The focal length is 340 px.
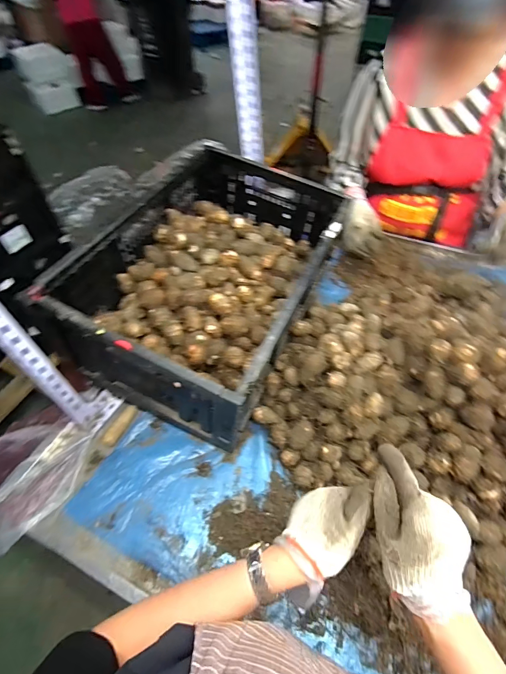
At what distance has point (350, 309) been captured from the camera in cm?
79.2

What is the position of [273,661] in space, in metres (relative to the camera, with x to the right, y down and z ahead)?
(0.018, 0.269, 0.268)

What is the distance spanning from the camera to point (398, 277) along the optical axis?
35.67 inches

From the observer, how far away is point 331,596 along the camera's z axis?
1.645 feet

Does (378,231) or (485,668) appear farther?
(378,231)

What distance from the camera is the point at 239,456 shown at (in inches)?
25.53

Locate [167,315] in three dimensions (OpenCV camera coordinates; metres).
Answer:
(-0.178, -0.043, 0.722)

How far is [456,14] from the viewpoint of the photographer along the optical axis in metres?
0.692

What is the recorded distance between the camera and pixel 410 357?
1.995 feet

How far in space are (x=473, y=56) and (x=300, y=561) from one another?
95.6 centimetres

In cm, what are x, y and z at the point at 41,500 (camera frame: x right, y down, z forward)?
(-37.3, 29.1, 59.0)

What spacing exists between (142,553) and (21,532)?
0.682 feet

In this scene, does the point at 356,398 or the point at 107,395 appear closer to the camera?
the point at 356,398

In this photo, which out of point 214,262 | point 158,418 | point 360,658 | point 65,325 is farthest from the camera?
point 214,262

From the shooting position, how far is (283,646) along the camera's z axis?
0.986ft

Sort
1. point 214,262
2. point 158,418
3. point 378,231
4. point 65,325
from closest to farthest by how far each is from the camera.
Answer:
point 65,325
point 158,418
point 214,262
point 378,231

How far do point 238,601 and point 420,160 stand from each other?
39.31 inches

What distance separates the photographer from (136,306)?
2.414 feet

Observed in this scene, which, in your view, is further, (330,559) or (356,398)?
(356,398)

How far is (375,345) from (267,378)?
216 mm

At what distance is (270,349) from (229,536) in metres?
0.319

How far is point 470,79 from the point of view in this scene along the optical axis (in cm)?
74.9

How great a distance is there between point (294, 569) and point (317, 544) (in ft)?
0.111
